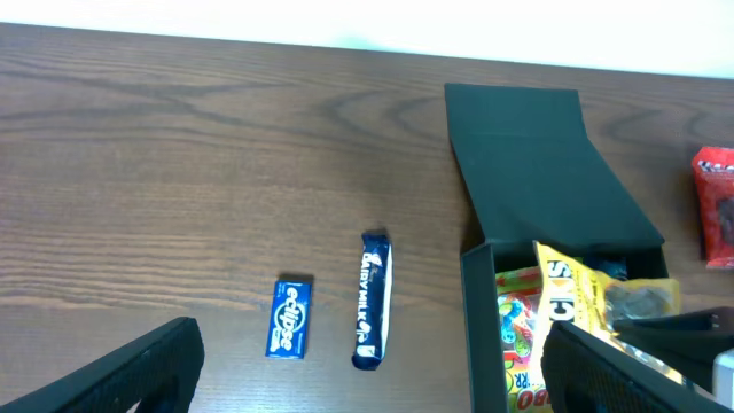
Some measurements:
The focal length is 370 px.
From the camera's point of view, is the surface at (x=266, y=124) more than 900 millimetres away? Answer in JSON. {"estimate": false}
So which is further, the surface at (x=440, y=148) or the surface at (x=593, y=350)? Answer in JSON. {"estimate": "surface at (x=440, y=148)"}
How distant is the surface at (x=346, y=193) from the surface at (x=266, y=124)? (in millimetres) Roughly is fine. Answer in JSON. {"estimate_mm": 137}
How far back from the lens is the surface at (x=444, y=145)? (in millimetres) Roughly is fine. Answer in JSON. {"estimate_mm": 492}
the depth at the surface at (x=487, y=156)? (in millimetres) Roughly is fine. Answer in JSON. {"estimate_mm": 467}
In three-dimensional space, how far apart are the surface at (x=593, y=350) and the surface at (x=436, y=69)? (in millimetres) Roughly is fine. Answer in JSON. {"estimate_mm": 506}
